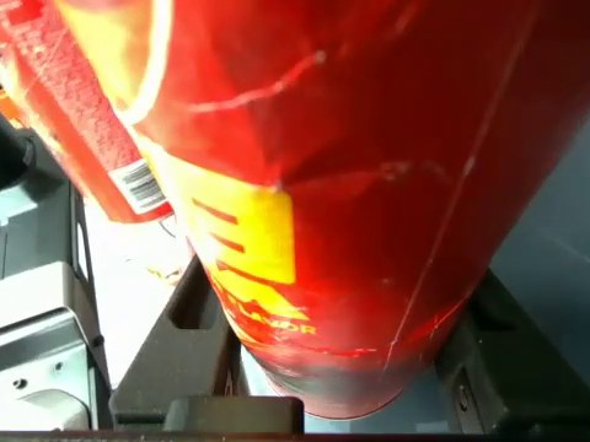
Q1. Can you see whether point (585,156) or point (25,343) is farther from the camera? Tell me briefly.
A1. It would be point (25,343).

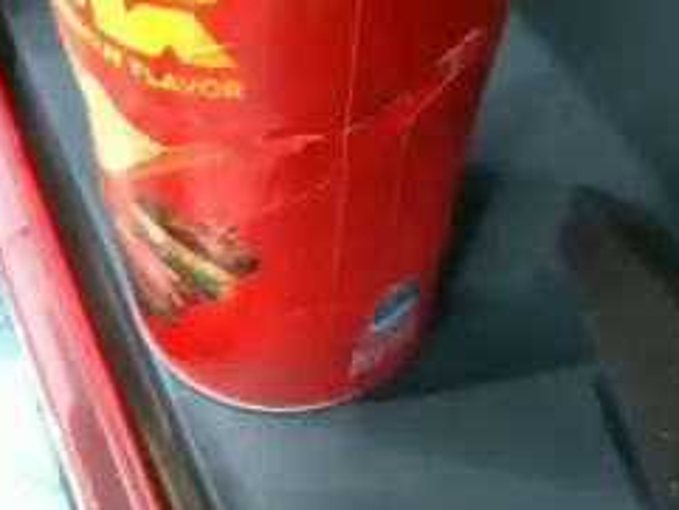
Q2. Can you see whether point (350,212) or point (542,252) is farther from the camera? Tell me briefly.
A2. It would be point (542,252).

